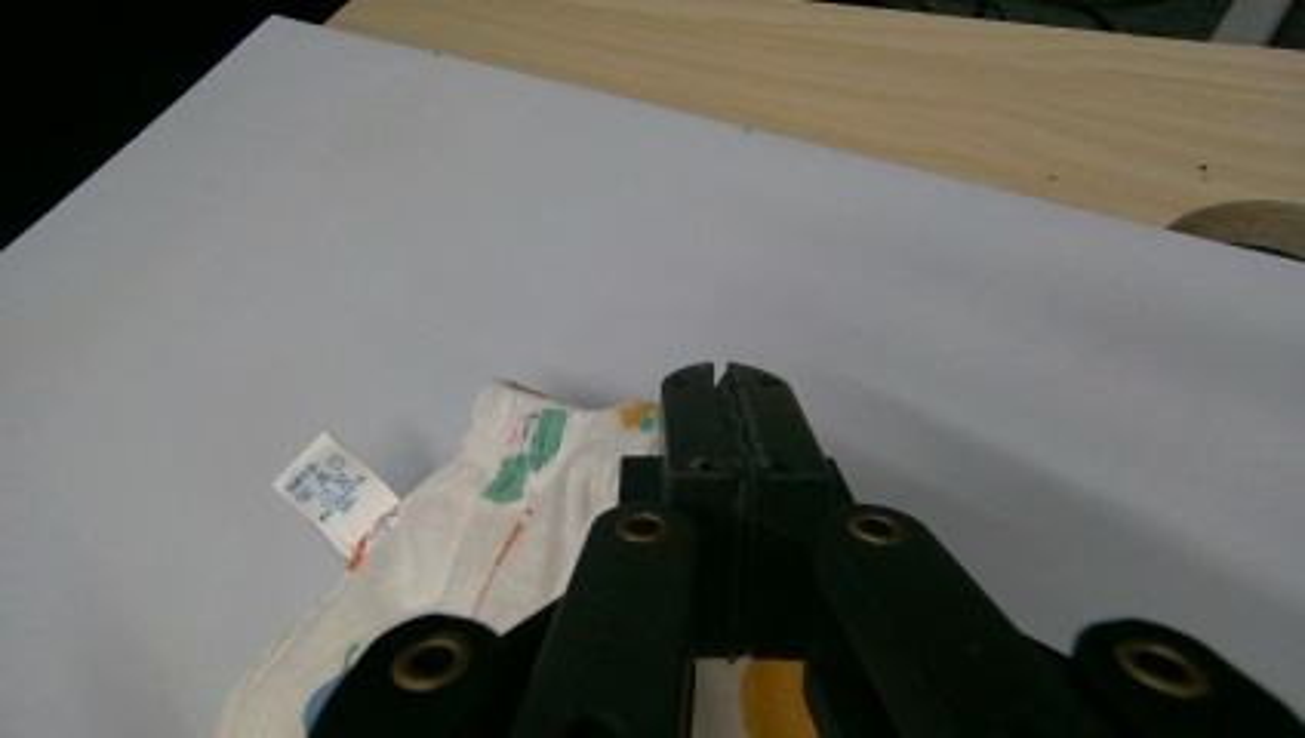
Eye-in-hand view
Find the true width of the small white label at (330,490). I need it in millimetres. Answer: 27
